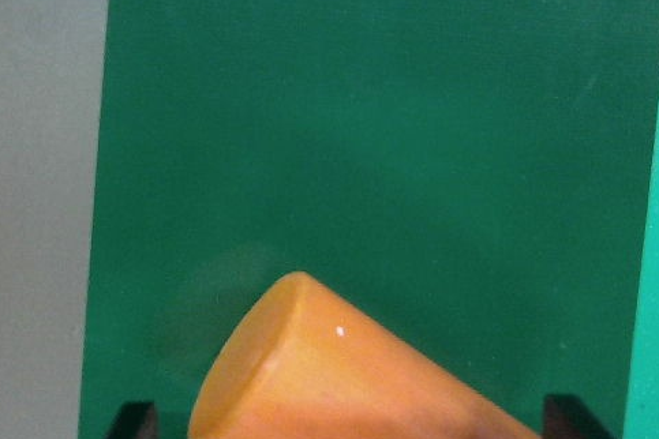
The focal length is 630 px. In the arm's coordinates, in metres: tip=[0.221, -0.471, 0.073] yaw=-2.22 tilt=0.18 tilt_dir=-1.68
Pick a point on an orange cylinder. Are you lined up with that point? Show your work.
Orange cylinder: pixel (321, 409)
Spot straight below the gripper: (345, 412)
Gap right in the image ≈ -0.011 m
Gap up in the image ≈ 0.012 m
Image right, in the arm's axes = (cos(yaw), sin(yaw)) = (cos(-2.22), sin(-2.22)) = (-0.605, -0.797)
Image up, in the arm's axes = (-sin(yaw), cos(yaw)) = (0.797, -0.605)
Move = gap right × image right + gap up × image up = -0.011 × (-0.605, -0.797) + 0.012 × (0.797, -0.605) = (0.016, 0.002) m
Target = tip + move = (0.221, -0.471) + (0.016, 0.002) = (0.237, -0.469) m
Length of the move = √(0.016² + 0.002²) = 0.016 m
Lined up (within 0.02 m)? 0.016 < 0.02, so yes
